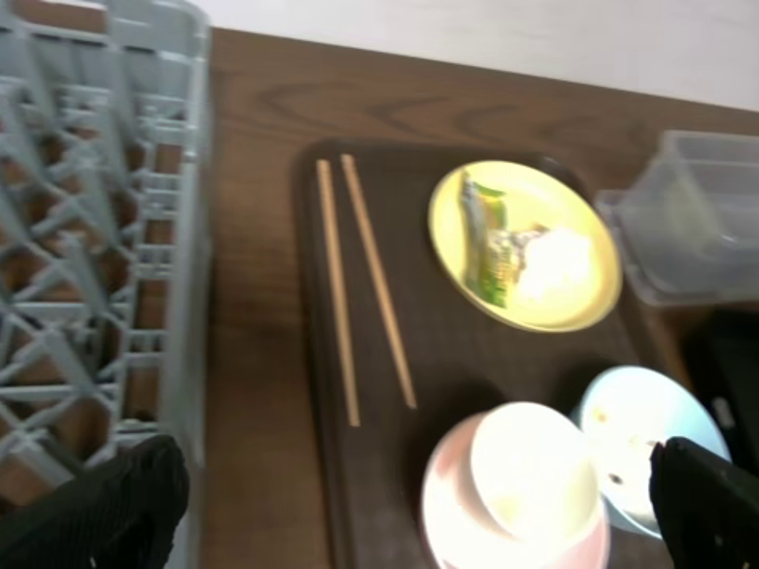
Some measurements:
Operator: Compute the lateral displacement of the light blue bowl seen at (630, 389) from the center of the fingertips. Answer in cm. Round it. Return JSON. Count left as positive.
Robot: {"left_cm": -17}
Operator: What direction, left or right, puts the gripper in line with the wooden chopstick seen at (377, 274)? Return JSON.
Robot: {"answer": "left"}
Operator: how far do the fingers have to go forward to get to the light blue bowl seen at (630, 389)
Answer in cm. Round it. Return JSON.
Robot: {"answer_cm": 26}
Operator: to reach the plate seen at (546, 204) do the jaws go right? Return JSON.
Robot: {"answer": true}
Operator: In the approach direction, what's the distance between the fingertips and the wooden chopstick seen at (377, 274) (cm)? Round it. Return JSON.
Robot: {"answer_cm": 31}
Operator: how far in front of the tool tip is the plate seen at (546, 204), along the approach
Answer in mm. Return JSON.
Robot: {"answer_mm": 423}
